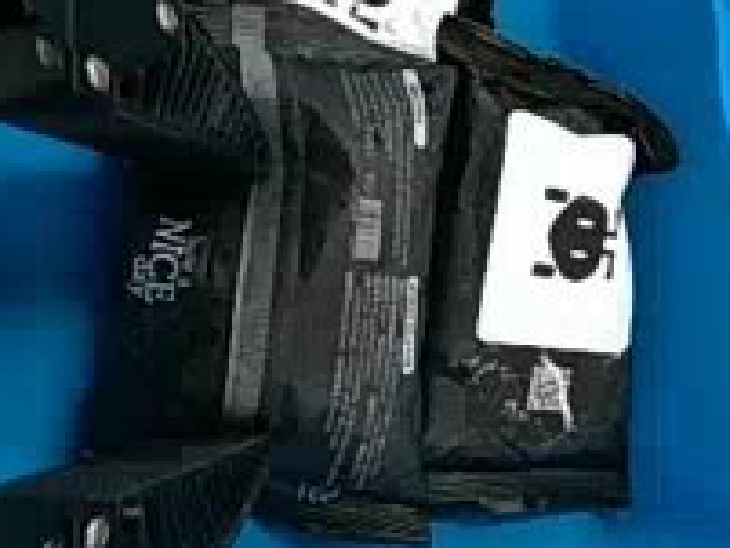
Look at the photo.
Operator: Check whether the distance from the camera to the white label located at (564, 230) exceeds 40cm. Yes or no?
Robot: no
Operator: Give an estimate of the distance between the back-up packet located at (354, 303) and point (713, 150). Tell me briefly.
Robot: The real-world distance between the back-up packet located at (354, 303) and point (713, 150) is approximately 13.1cm.
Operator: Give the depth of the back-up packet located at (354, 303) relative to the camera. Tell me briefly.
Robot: The back-up packet located at (354, 303) appears at a camera distance of 20.1cm.
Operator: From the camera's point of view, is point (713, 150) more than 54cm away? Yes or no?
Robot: no
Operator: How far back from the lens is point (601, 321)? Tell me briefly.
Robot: In camera coordinates, point (601, 321) has a depth of 24.5cm.
